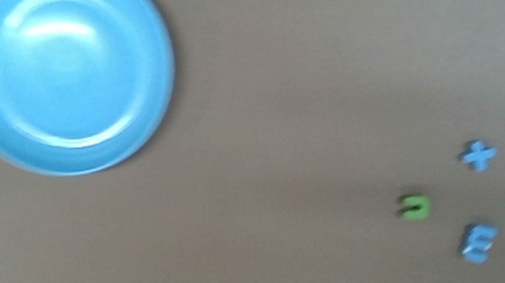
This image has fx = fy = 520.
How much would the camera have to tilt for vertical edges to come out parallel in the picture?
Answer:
78°.
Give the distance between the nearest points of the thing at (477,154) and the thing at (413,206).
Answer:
5.0cm.
